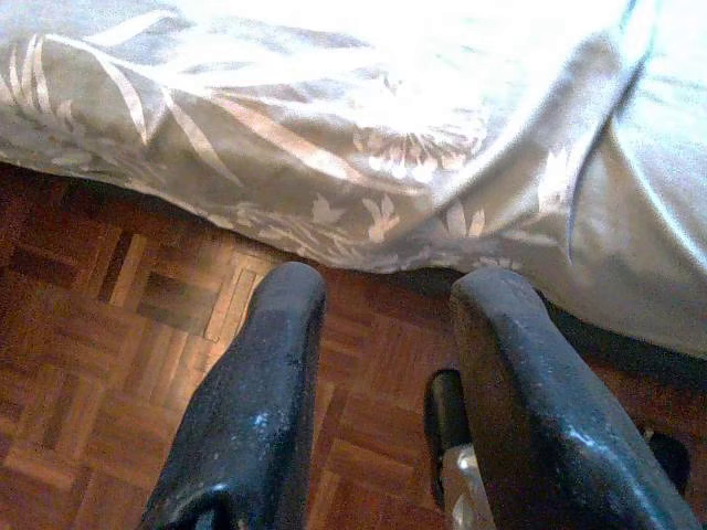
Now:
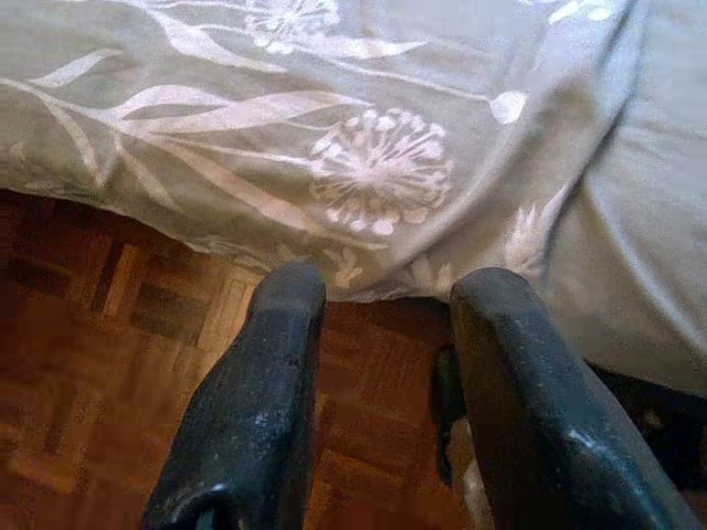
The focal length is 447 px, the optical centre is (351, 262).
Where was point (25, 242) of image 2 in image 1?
[32, 234]
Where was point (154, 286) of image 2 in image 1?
[162, 276]
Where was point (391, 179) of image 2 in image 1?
[432, 128]
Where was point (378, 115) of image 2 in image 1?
[419, 70]
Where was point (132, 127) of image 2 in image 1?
[183, 82]
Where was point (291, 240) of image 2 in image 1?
[331, 191]
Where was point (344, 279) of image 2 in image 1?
[378, 232]
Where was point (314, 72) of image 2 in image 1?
[359, 31]
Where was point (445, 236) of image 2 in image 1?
[482, 181]
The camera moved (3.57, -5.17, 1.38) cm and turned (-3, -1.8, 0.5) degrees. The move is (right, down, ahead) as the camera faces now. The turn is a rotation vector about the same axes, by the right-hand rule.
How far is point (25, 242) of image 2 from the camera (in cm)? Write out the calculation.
Same point in image 1: (32, 234)
Lens distortion: small
With the camera's turn undone = (32, 234) rotated by (3, 1.8, -0.5) degrees = (51, 214)
Disparity in y = 214 − 242 = -28 px
Pixels from centre = 214 − 262 = -48 px
Depth = (focal length × move down − pixels from centre × move ahead) / disparity = (447 × (-5.17) − (-48) × 1.38) / (-28) = (-2310.99 − (-66.24)) / (-28) = -2244.75 / (-28) = 80.2 cm
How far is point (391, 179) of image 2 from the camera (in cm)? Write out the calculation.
Same point in image 1: (432, 128)
Lens distortion: small
With the camera's turn undone = (432, 128) rotated by (3, 1.8, -0.5) degrees = (447, 100)
Disparity in y = 100 − 179 = -79 px
Pixels from centre = 100 − 262 = -162 px
Depth = (focal length × move down − pixels from centre × move ahead) / disparity = (447 × (-5.17) − (-162) × 1.38) / (-79) = (-2310.99 − (-223.56)) / (-79) = -2087.43 / (-79) = 26.4 cm
